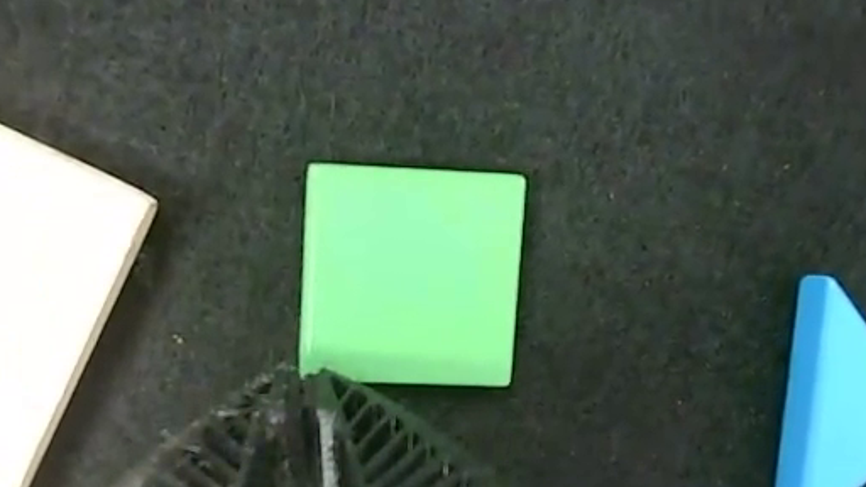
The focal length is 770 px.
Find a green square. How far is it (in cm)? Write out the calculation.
Pixel: (416, 274)
Opposite edges: (302, 270), (518, 281)
Size in the image = √((518 − 302)² + (281 − 270)²) = 216 px
True size ≈ 3.6 cm
Depth = focal length × true size / size in the image = 770 × 3.6 / 216 = 12.8 cm
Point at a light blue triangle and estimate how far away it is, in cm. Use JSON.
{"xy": [826, 406], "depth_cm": 13.6}
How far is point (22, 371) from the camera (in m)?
0.129
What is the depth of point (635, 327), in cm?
14.0
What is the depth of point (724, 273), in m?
0.141
